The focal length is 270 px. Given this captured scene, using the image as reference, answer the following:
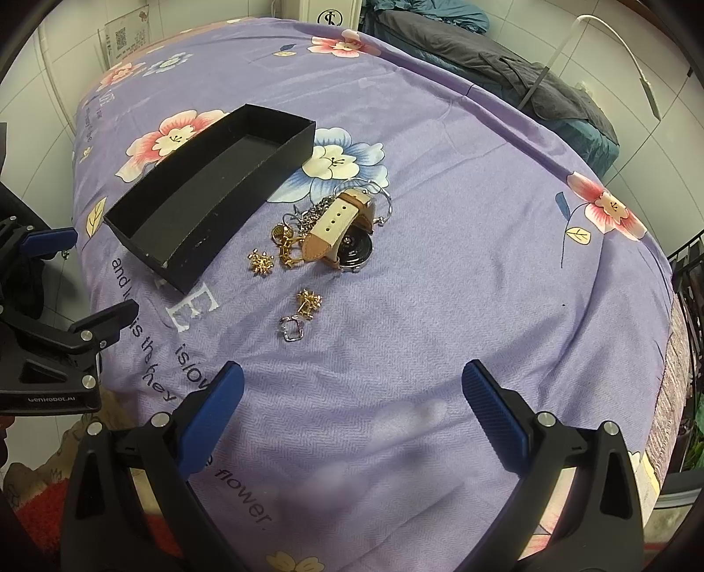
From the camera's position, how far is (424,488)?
0.415 ft

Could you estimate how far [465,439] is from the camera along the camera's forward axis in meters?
0.140

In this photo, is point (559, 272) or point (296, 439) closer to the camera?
point (296, 439)

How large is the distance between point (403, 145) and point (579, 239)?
247 millimetres

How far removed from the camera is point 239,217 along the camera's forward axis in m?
0.200

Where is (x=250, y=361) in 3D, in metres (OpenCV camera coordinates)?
(-0.065, 0.049, 0.162)

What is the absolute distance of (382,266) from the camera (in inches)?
8.16

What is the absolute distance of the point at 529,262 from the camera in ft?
0.719

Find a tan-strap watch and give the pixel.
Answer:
(341, 231)

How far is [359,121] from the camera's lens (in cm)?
30.3

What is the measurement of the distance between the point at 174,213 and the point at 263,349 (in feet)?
0.515

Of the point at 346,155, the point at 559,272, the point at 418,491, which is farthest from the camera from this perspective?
the point at 346,155

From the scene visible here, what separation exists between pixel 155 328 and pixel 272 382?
0.105 metres

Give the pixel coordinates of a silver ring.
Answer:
(291, 329)

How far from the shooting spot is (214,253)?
18.9 cm

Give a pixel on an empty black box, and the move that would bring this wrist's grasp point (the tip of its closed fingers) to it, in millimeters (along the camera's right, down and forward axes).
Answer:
(206, 193), offset (-139, -123, 92)

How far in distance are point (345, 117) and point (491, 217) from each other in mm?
220

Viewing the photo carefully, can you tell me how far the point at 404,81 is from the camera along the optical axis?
37.7cm

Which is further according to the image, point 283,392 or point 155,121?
point 155,121

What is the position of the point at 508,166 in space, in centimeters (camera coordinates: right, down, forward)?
(21.1, -15.9, 29.3)
